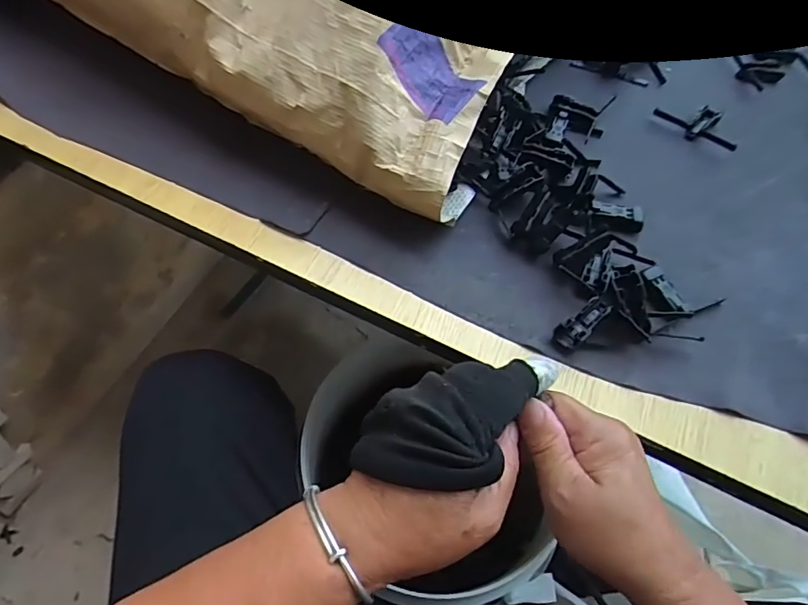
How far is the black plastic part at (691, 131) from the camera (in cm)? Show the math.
Edge pixels: (652, 112), (736, 147)
True size ≈ 9.3 cm
Apparent size = √((736 - 652)² + (147 - 112)²) = 91 px
Focal length ≈ 530 px
Distance from the camera = focal length · true size / apparent size = 530 · 9.3 / 91 = 54.2 cm
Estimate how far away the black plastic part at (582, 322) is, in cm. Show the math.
Edge pixels: (558, 346), (611, 303)
True size ≈ 5.1 cm
Apparent size = √((611 - 558)² + (346 - 303)²) = 68 px
Distance from the camera = focal length · true size / apparent size = 530 · 5.1 / 68 = 39.8 cm
